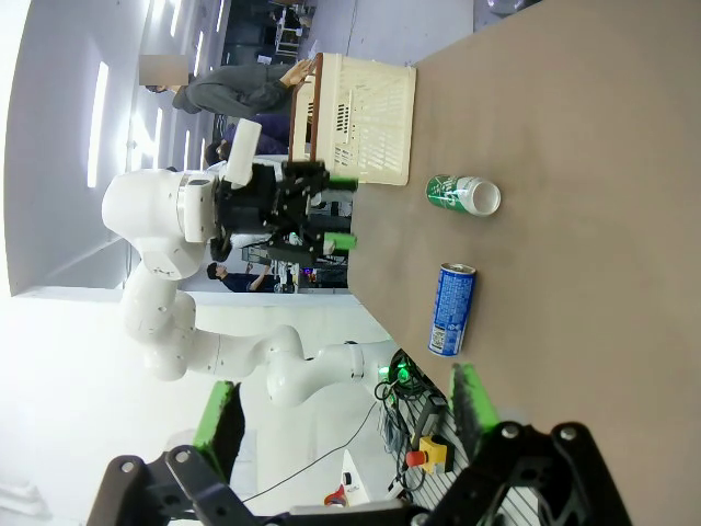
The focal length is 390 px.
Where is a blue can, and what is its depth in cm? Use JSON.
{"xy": [452, 308], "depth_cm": 55.0}
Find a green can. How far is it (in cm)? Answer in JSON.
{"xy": [461, 192], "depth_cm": 50.3}
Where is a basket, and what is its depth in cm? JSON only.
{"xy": [357, 119], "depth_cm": 72.9}
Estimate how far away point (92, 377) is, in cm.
178.7
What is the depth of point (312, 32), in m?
6.21
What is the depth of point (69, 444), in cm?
181.1
